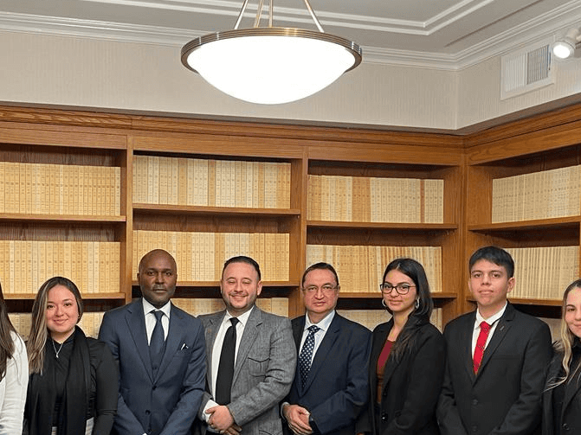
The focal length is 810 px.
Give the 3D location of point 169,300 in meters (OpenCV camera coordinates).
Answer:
(-0.59, 0.41, 3.90)

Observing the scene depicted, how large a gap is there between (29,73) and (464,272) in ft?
8.80

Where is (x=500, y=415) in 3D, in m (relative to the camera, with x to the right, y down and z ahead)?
(0.90, 0.85, 3.52)

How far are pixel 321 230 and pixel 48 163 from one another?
1.68 metres

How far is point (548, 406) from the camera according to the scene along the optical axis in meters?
3.41

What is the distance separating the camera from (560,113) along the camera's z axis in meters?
4.20

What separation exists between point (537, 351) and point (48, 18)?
107 inches

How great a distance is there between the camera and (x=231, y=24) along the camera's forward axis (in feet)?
13.3

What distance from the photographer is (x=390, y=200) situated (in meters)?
4.89

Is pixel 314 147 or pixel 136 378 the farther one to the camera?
pixel 314 147

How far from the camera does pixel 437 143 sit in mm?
4874

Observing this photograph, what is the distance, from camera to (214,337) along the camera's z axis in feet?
13.2

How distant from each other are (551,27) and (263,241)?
179 cm

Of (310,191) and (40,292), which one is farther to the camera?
(310,191)

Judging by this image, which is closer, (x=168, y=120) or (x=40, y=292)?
(x=40, y=292)

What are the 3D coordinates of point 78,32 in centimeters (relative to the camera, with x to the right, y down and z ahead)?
(-106, -92, 402)

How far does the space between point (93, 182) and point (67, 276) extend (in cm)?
52

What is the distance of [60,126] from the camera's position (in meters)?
4.11

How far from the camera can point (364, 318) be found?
16.2 ft

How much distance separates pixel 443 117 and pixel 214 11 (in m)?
1.56

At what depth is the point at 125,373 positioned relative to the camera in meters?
3.71
